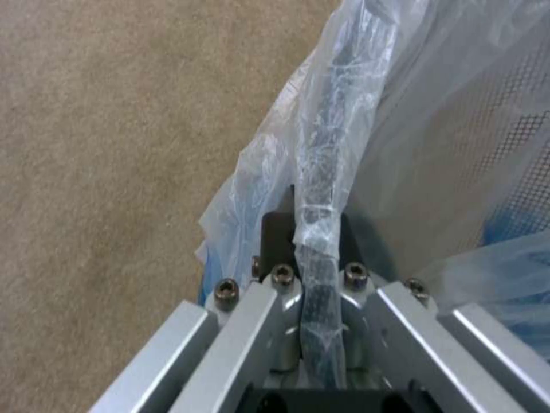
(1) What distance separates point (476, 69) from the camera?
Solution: 168 mm
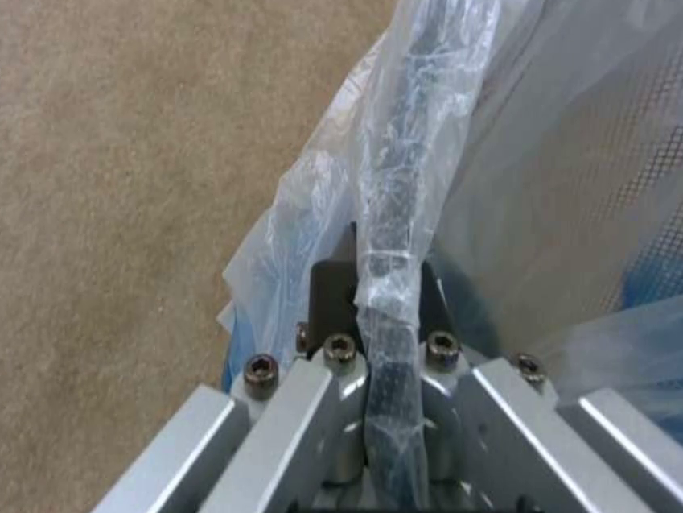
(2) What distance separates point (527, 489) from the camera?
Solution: 74 mm
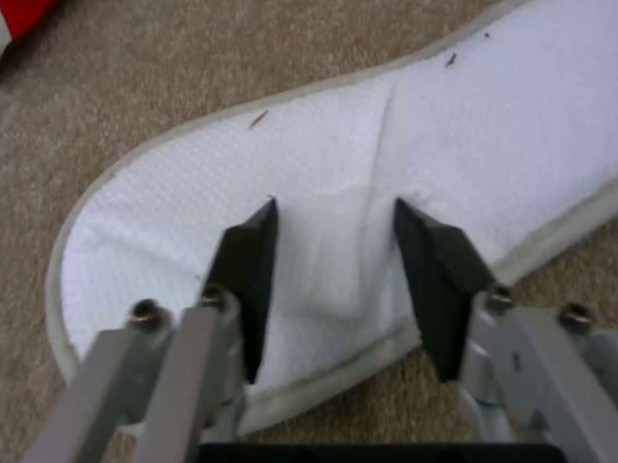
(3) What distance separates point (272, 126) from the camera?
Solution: 148 mm
